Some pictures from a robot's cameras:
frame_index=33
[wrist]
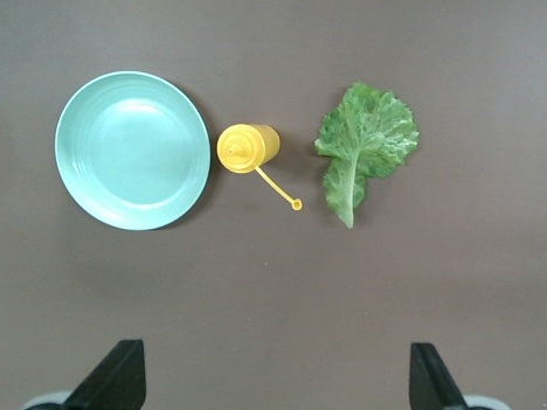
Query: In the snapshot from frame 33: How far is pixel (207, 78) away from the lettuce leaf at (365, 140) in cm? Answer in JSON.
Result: {"estimate_cm": 21.3}
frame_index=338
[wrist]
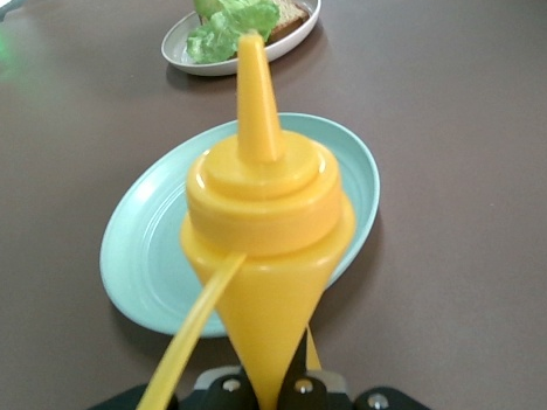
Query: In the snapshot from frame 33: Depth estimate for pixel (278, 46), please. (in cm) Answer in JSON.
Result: {"estimate_cm": 55.5}
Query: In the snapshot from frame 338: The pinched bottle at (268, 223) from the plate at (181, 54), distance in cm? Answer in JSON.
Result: {"estimate_cm": 48.9}
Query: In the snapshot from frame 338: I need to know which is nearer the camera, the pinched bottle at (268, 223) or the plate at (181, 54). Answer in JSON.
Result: {"estimate": "pinched bottle"}
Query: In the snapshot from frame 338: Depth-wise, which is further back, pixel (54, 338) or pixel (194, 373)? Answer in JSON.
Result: {"estimate": "pixel (54, 338)"}
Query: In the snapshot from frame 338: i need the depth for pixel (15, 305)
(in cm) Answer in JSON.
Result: {"estimate_cm": 35.1}
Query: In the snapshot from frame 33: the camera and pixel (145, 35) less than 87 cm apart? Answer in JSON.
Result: {"estimate": true}
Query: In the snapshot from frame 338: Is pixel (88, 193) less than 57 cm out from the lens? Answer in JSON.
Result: {"estimate": true}
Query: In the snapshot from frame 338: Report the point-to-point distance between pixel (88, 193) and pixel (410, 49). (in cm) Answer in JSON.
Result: {"estimate_cm": 33.7}
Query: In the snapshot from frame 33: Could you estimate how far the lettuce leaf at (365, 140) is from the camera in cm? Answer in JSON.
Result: {"estimate_cm": 54.1}
